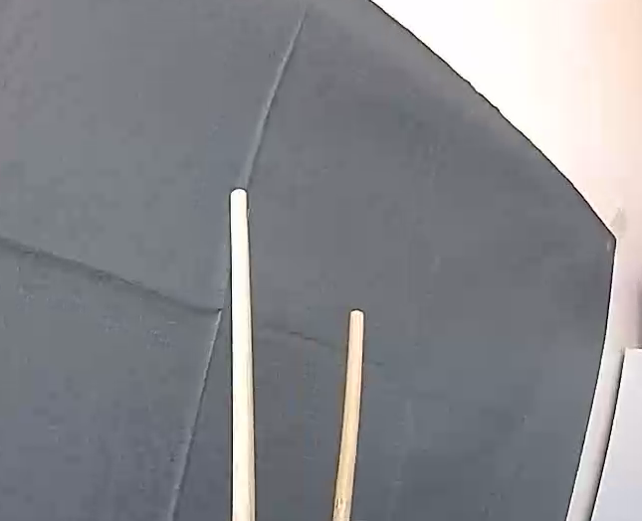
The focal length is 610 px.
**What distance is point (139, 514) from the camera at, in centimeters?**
about 33.6cm

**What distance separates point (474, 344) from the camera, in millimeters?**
about 567mm

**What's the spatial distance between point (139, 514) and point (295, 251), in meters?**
about 0.205m

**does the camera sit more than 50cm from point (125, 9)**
no

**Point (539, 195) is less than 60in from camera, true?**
yes

